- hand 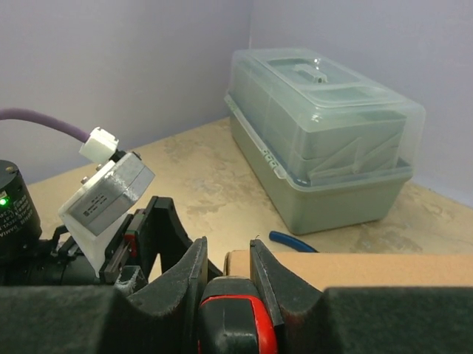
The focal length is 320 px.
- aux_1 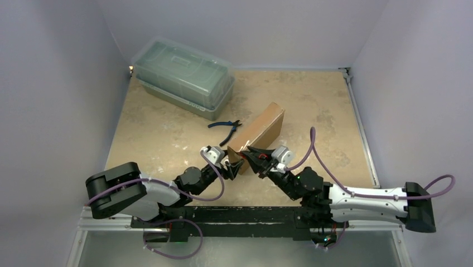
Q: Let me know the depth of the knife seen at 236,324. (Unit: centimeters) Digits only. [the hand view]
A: 7.8
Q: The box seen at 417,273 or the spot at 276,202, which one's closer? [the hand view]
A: box seen at 417,273
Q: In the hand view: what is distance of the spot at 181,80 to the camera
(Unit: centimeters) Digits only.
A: 81.0
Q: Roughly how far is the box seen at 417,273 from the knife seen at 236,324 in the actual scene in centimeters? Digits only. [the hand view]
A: 21.6
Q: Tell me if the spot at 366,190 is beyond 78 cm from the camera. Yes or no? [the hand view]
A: No
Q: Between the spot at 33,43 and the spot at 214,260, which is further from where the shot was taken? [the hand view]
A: spot at 33,43
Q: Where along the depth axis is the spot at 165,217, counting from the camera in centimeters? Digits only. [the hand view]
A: 26.6
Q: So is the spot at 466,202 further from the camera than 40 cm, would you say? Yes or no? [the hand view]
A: Yes
